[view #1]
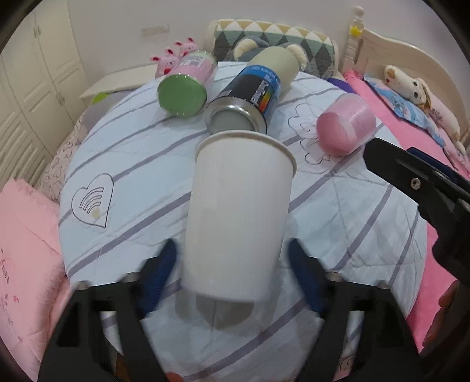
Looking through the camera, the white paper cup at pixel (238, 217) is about 3.4 inches away.
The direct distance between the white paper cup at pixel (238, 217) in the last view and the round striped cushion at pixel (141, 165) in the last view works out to 5.4 inches.
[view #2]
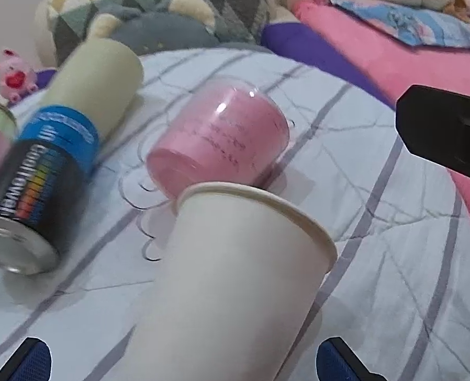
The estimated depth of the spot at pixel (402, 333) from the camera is 5.3 inches.
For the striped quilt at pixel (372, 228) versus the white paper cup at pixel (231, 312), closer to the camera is the white paper cup.
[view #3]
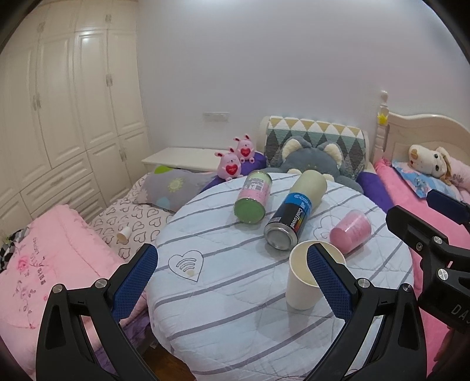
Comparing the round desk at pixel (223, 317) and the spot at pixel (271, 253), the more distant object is the spot at pixel (271, 253).
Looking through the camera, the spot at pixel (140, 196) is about 48.3 inches away.
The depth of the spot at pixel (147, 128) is 71.9 inches.
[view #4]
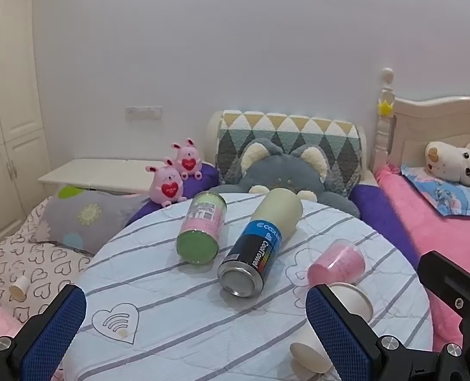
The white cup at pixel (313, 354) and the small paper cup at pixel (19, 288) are 40.9 inches apart.
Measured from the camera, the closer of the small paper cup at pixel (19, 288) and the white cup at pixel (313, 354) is the white cup.
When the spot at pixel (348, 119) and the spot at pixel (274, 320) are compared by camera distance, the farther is the spot at pixel (348, 119).
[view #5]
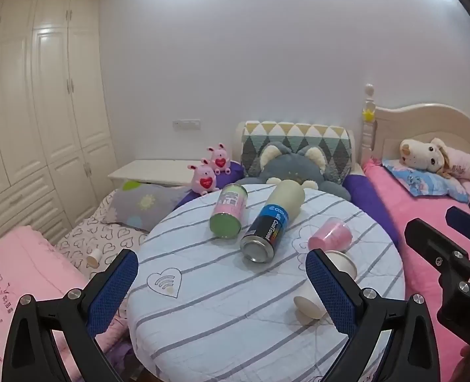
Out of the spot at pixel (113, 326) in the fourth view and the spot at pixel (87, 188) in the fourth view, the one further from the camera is the spot at pixel (87, 188) in the fourth view.
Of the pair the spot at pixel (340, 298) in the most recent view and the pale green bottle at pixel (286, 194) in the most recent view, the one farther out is the pale green bottle at pixel (286, 194) in the most recent view.
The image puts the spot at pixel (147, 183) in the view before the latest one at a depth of 49.7 inches.
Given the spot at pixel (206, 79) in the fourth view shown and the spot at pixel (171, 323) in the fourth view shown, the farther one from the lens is the spot at pixel (206, 79) in the fourth view shown.
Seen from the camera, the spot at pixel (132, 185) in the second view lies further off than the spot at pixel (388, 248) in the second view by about 2.1 inches.
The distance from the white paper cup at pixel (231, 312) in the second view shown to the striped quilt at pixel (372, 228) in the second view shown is 4.7 inches.
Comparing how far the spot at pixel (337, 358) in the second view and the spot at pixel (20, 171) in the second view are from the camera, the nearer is the spot at pixel (337, 358) in the second view.
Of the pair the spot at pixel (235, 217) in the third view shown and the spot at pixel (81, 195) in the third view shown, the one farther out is the spot at pixel (81, 195) in the third view shown.
